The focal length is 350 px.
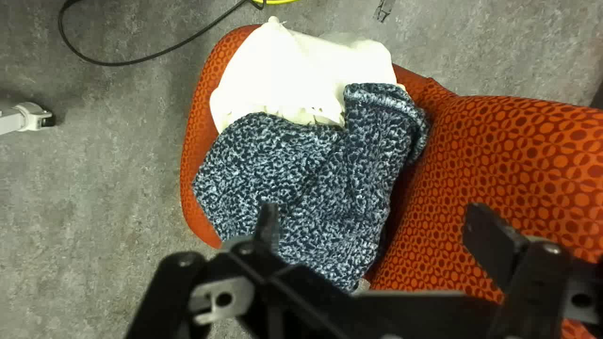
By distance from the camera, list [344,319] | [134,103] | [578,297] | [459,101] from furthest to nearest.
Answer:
[134,103] → [459,101] → [578,297] → [344,319]

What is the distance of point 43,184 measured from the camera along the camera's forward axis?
1.26 m

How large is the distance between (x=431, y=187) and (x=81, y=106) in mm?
1165

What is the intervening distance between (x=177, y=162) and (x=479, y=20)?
1192 mm

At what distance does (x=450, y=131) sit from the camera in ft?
1.74

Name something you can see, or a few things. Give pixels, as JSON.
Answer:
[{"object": "seat", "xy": [189, 189]}]

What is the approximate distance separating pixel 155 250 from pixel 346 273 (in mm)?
1004

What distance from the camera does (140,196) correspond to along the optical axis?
4.253 ft

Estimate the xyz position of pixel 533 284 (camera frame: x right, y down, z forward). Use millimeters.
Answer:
(60, 30, 90)

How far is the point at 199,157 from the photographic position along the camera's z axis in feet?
2.38

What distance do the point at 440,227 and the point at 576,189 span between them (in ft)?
0.72

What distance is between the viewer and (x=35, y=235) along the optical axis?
4.348 feet

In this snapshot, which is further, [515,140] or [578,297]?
[515,140]

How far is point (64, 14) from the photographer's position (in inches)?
42.58

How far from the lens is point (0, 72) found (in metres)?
1.13

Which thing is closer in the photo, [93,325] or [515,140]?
[515,140]

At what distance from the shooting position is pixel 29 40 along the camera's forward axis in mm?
1100

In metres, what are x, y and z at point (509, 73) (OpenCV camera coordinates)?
(0.764, -0.359, 1.279)
